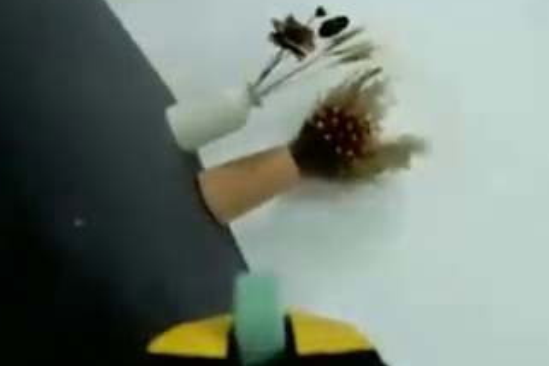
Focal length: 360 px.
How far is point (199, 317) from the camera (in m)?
0.244
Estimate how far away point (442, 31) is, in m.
0.713
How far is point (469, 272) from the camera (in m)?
0.572
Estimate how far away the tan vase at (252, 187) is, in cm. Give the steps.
Real size ≈ 7.1 cm
Edge pixels: (239, 160), (261, 204)
Apparent size = √((261 − 239)² + (204 − 160)²) = 49 px
Depth = focal length × real size / apparent size = 360 × 7.1 / 49 = 52.2 cm
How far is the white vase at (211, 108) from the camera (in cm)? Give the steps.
Real size ≈ 6.8 cm
Edge pixels: (204, 94), (225, 135)
Apparent size = √((225 − 204)² + (135 − 94)²) = 46 px
Depth = focal length × real size / apparent size = 360 × 6.8 / 46 = 53.2 cm
